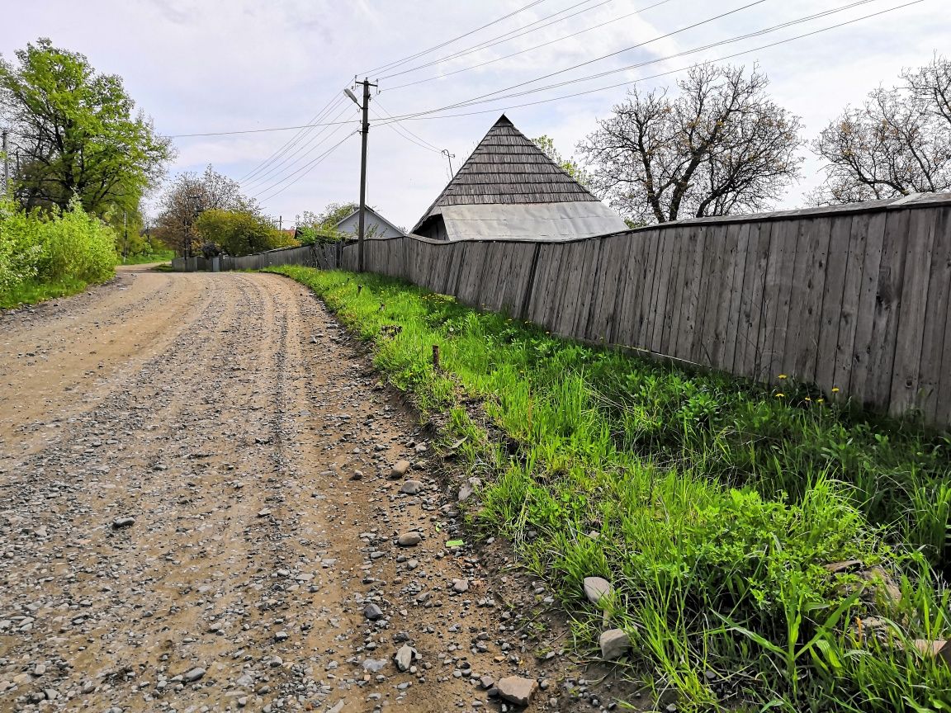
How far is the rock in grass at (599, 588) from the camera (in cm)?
253.3
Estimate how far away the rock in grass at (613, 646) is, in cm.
224.2
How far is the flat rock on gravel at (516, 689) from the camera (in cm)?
224.2
